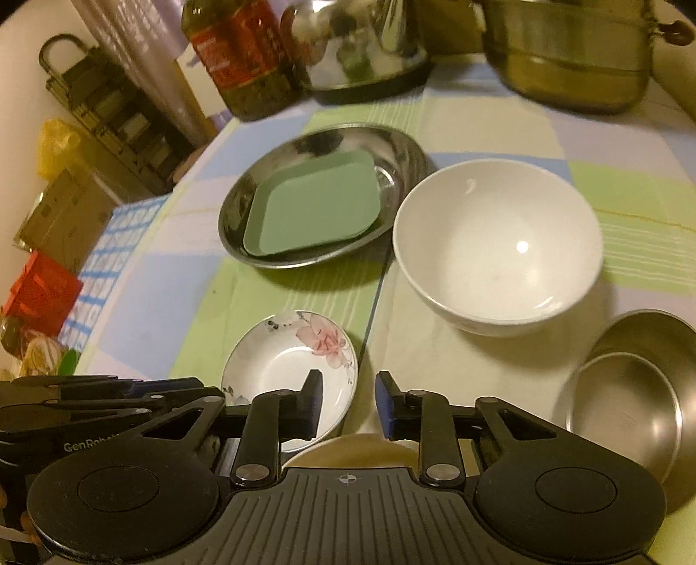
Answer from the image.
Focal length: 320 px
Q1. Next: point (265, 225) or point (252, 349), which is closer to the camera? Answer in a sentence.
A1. Between point (265, 225) and point (252, 349), the lens is nearest to point (252, 349).

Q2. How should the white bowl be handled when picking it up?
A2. Grip it gently by the rim and keep it steady, since it could chip or break if dropped.

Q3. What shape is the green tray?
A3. Rectangular with rounded corners

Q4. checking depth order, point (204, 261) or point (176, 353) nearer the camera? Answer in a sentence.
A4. Of point (204, 261) and point (176, 353), the camera is closer to point (176, 353).

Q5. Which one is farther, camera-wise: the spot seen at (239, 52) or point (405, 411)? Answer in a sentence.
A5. Of the spot seen at (239, 52) and point (405, 411), the camera is farther from the spot seen at (239, 52).

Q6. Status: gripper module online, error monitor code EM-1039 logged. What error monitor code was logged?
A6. The logged error monitor code is EM-1039.

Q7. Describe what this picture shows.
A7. A black two-fingered gripper reaches over a table with a checked cloth, holding a white bowl, a flowered dish, a green tray in a metal dish, a metal cup and some pots.

